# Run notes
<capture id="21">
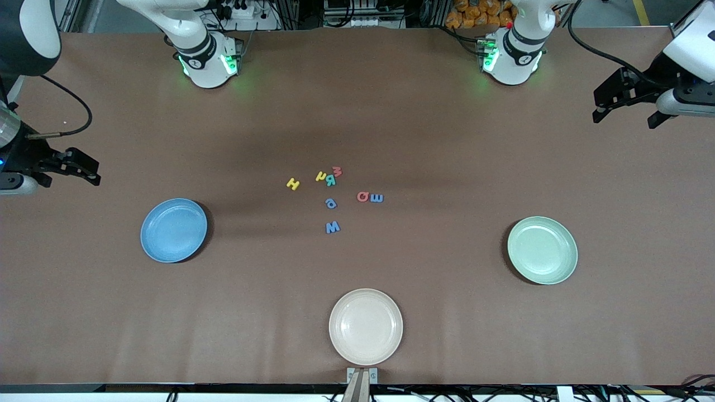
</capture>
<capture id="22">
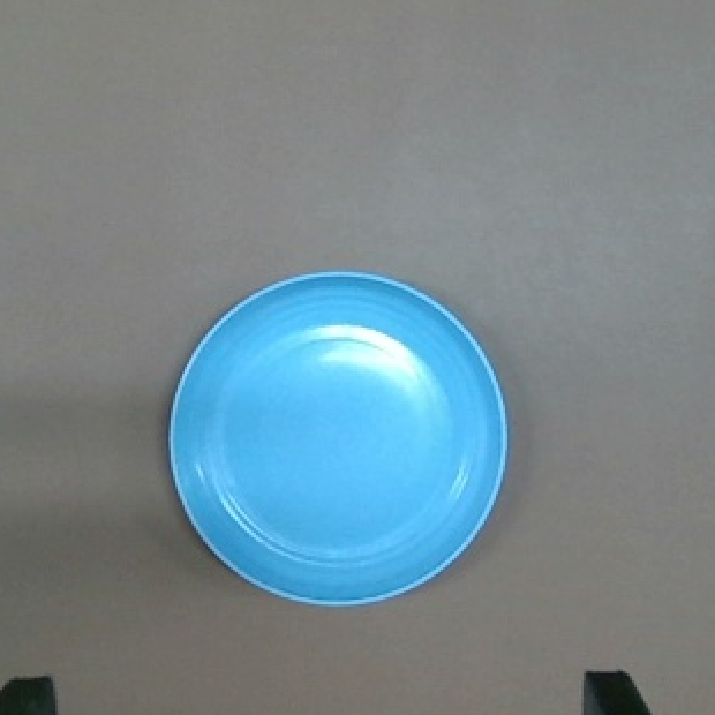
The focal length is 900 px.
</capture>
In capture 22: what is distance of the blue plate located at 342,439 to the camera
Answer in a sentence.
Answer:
The distance from the camera to the blue plate located at 342,439 is 54.1 centimeters.
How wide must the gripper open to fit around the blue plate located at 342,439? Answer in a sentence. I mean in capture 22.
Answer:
Edge to edge, the blue plate located at 342,439 spans 19.9 centimeters.
